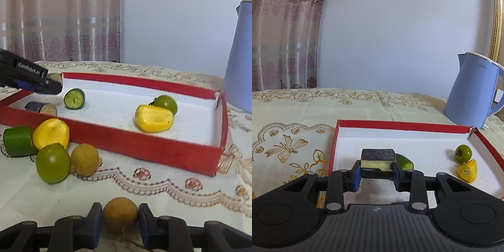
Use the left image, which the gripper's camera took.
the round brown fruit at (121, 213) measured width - 24 mm
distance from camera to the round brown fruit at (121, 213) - 134 mm
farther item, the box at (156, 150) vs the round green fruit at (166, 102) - The round green fruit
